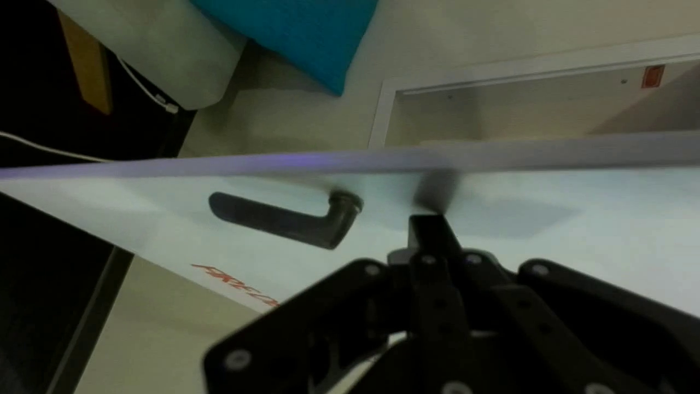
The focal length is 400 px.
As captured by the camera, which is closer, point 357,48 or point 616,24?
point 616,24

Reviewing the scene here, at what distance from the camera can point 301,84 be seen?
4.161ft

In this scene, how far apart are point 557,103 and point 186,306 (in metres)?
1.077

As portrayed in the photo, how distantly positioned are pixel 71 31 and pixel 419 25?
35.36 inches

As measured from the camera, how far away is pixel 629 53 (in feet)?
2.592

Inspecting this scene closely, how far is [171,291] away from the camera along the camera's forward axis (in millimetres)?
1179

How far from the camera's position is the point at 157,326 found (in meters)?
1.147

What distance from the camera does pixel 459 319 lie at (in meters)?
0.092

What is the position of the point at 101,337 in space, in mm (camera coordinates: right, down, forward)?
(-770, 426, 1234)

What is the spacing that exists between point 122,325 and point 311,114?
857 mm

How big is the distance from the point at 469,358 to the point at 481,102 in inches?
38.00

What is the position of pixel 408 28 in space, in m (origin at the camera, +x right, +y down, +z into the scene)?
(0.159, -0.485, 1.142)

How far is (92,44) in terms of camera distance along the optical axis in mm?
1033

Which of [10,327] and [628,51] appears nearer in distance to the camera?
[628,51]

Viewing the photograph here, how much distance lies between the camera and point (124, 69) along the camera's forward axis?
4.377ft

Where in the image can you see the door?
(385, 219)

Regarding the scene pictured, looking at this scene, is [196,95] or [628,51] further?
[196,95]

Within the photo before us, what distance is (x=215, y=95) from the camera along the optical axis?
1.116 m
